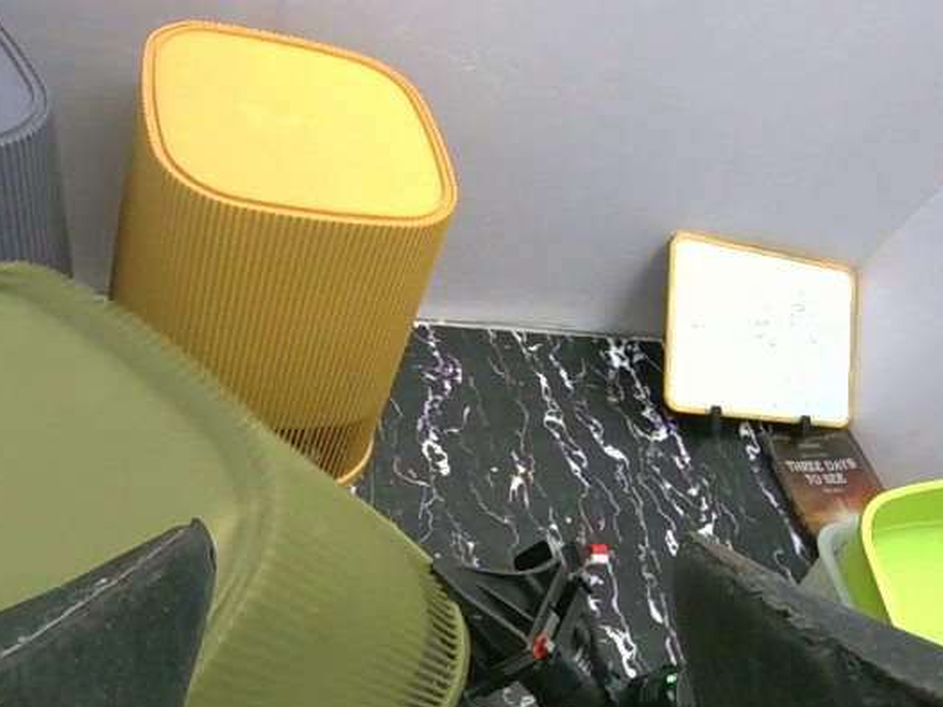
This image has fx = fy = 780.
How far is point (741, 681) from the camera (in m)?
0.114
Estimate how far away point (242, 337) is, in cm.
51.8
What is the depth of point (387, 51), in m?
0.649
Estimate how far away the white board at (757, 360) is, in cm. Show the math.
Physical span ≈ 21.0 cm
Edges: (752, 418), (768, 253)
Apparent span = sqrt((768 - 752)^2 + (418 - 253)^2) = 166 px
Distance from the camera = focal length * physical span / apparent span = 780 * 21.0 / 166 = 98.7 cm
